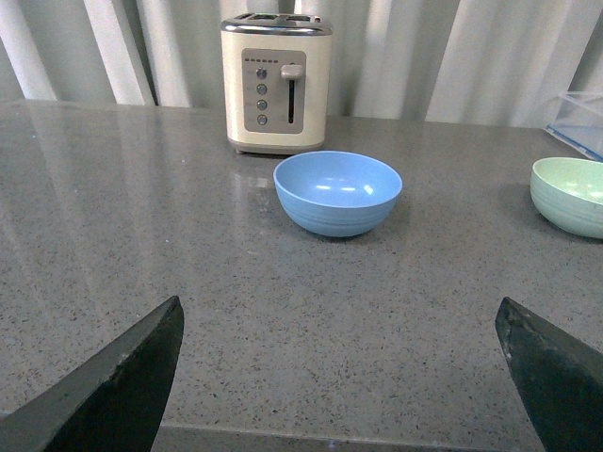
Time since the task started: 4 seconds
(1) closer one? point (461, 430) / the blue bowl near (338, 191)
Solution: Point (461, 430).
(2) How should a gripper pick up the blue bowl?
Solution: Pinch its rim gently with one finger inside and one outside, then lift it straight up while keeping it level.
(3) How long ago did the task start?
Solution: 4 seconds ago
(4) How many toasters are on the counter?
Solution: One toaster
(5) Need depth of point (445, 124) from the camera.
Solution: Approx. 774 mm.
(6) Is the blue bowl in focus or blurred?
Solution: The blue bowl is in focus, with clear edges.
